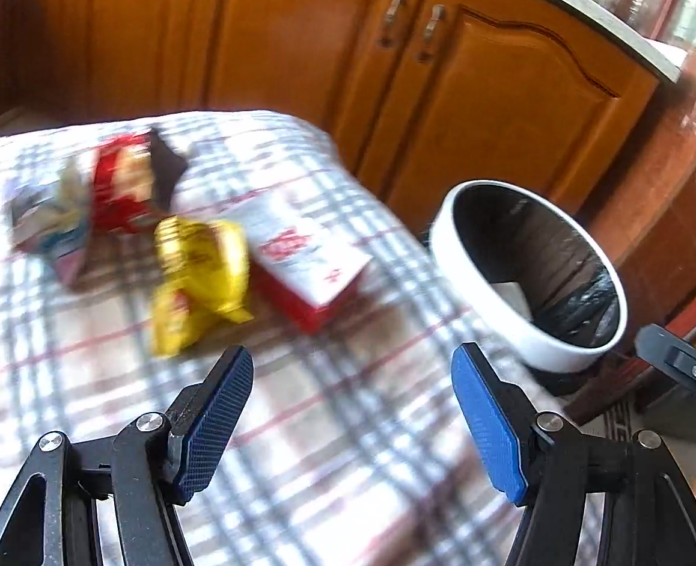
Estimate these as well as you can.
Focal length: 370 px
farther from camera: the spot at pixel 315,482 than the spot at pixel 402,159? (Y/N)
N

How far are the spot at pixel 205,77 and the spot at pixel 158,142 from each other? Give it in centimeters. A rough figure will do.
64cm

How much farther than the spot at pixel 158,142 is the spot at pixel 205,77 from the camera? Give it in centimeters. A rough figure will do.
49cm

